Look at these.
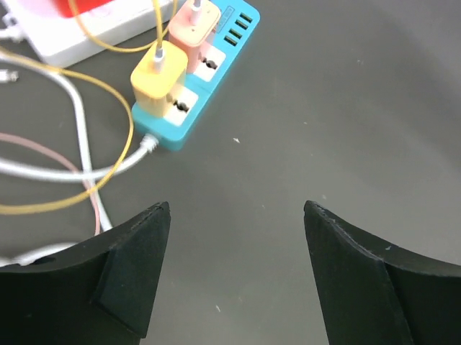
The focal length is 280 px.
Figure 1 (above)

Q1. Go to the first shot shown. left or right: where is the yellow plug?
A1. left

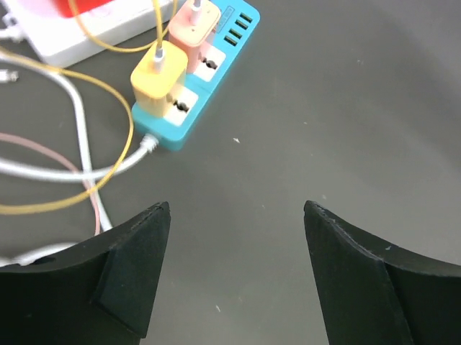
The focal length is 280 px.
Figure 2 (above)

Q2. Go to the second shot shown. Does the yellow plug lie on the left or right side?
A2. left

